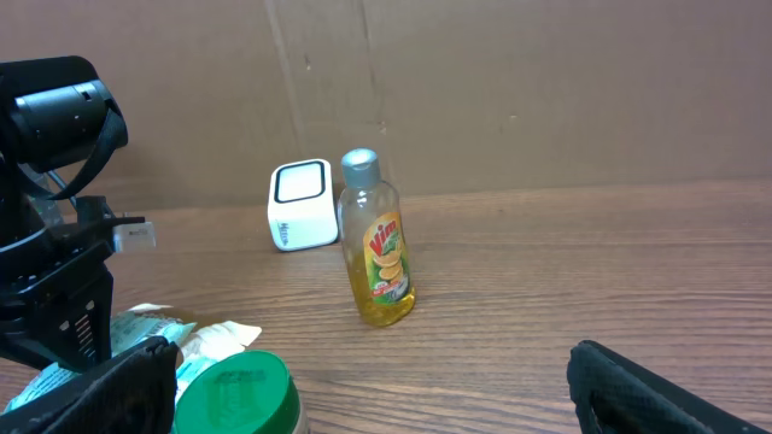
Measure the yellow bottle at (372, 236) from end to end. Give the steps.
Real span ≈ 16.5 cm
Edge pixels: (357, 150), (388, 325)
Span in the image = √((388 - 357)² + (325 - 150)²) = 178 px
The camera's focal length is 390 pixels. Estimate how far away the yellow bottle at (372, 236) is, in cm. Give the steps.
Depth = focal length × real span / span in the image = 390 × 16.5 / 178 = 36.2 cm
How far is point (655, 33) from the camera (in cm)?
46.8
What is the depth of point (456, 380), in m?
0.303
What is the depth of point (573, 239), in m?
0.450
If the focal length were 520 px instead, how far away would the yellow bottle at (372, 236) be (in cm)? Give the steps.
Depth = focal length × real span / span in the image = 520 × 16.5 / 178 = 48.2 cm
